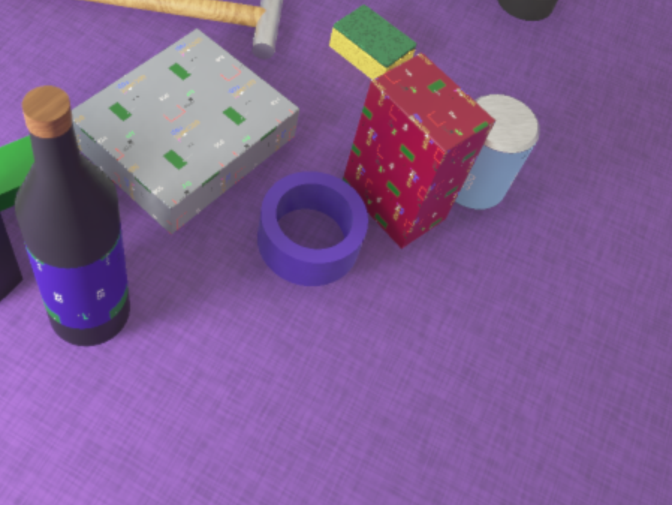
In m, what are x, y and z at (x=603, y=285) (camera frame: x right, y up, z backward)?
(0.274, -0.032, -0.859)

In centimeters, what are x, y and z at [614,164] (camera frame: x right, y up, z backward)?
(31.7, 10.3, -94.5)

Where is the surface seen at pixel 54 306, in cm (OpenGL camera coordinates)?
(-23.8, -4.6, -67.1)

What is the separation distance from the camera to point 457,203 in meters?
0.877

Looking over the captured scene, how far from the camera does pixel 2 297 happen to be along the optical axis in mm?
738

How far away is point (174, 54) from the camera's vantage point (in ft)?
2.823

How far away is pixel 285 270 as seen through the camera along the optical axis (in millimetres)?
787

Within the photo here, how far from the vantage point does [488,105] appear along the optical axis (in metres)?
0.811

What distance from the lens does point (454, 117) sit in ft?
2.356

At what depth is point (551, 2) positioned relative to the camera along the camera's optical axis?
102.5cm

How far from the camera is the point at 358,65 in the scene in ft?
3.123

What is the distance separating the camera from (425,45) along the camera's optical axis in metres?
0.995
